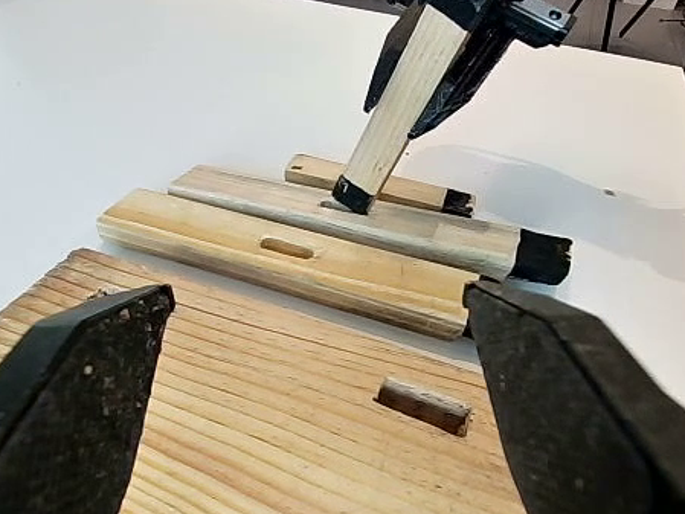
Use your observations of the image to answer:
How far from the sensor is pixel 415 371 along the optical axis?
213 mm

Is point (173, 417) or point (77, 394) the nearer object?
point (77, 394)

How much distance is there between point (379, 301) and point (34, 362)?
0.191 m

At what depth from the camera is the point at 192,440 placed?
17.2 centimetres

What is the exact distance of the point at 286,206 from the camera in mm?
283

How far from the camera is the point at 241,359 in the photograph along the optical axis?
203mm

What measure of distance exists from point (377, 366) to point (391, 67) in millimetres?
155

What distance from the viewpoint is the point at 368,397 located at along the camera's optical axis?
199 millimetres

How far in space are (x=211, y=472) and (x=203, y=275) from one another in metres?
0.118

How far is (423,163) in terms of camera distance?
0.385 meters

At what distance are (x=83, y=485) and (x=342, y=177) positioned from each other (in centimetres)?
23.4

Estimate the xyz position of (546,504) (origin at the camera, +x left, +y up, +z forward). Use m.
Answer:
(-0.029, -0.036, 0.069)

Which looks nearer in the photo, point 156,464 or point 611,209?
point 156,464

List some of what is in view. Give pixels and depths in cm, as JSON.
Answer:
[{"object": "skewed leg", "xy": [412, 229], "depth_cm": 27.7}, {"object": "short black-ended crossbar", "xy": [412, 86], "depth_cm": 24.8}]

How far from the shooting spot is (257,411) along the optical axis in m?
0.186

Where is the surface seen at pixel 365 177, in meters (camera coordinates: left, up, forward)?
(-0.013, 0.046, 0.272)

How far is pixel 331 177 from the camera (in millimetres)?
313

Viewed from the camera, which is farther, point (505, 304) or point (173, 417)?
point (173, 417)
